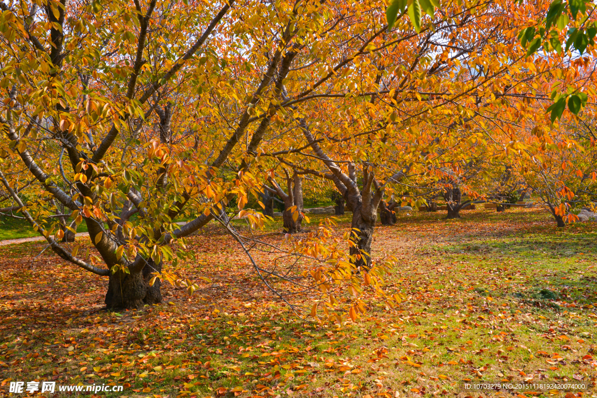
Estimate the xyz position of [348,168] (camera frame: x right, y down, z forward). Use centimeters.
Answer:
(127, -76, 908)

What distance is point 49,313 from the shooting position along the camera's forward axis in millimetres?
6766

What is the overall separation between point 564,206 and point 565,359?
7.31 feet

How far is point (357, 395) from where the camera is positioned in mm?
3777

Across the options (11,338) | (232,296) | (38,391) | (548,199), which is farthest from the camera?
(548,199)

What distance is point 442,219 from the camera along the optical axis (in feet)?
75.4

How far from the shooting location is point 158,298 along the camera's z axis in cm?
716

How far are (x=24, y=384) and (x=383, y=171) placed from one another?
5.66 meters

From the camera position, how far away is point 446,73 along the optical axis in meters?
7.38

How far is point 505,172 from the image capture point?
21.1m

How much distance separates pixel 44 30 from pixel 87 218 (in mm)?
2114

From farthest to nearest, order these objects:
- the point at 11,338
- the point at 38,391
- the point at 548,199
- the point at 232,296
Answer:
the point at 548,199 > the point at 232,296 > the point at 11,338 > the point at 38,391

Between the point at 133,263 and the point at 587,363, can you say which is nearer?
the point at 587,363

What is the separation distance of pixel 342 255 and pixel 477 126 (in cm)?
300

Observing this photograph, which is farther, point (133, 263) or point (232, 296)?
point (232, 296)

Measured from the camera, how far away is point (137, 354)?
4980 mm

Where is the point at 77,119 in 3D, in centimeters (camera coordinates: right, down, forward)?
(-162, -58, 265)

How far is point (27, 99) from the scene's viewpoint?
3.02 m

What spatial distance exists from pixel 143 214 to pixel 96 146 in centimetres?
167

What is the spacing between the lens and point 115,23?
5.16m

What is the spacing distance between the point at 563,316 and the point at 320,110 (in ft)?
17.8

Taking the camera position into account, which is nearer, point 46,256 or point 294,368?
point 294,368

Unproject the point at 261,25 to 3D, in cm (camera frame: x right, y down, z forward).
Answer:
(-48, -224, 466)
